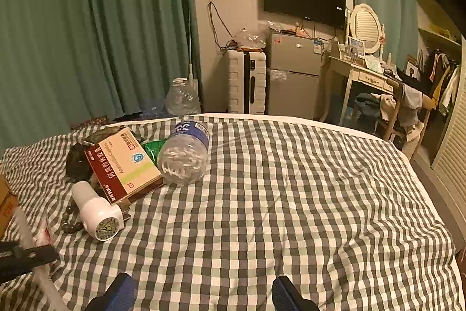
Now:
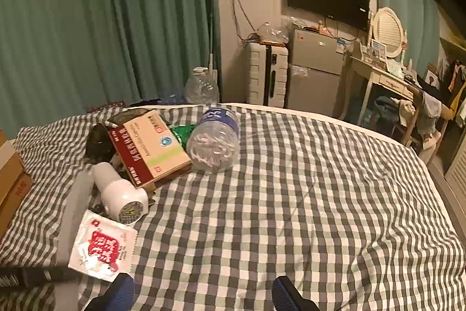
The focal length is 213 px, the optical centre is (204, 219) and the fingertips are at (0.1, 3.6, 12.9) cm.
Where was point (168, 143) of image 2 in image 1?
[140, 160]
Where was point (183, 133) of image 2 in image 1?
[156, 148]
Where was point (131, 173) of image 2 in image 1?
[106, 190]
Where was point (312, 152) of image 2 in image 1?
[284, 156]
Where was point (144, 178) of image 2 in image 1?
[118, 194]
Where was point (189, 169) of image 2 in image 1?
[161, 183]
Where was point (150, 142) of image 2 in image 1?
[123, 160]
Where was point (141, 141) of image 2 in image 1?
[115, 159]
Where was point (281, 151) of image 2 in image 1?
[252, 157]
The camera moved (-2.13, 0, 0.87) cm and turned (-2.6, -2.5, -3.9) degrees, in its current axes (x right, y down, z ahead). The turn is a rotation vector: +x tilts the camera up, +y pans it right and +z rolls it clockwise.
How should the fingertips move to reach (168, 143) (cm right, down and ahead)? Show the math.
In image 1: (140, 160)
Lens distortion: too large to triangulate
Depth: about 24.7 cm
Right of the camera: about -4.4 cm
Down from the camera: about -9.2 cm
Offset = (right, down, depth) - fingertips = (-4.4, -9.2, 24.7) - (0.1, 3.6, 12.9) = (-4.5, -12.8, 11.8) cm
Is that point where the fingertips would close? no
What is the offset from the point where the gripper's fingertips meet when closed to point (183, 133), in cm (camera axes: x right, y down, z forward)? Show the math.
In image 1: (156, 148)
Lens distortion: too large to triangulate
Depth: about 28.9 cm
Right of the camera: about -3.0 cm
Down from the camera: about -12.3 cm
Offset = (right, down, depth) - fingertips = (-3.0, -12.3, 28.9) - (0.1, 3.6, 12.9) = (-3.1, -15.9, 16.0) cm
Is that point where the fingertips would close? no
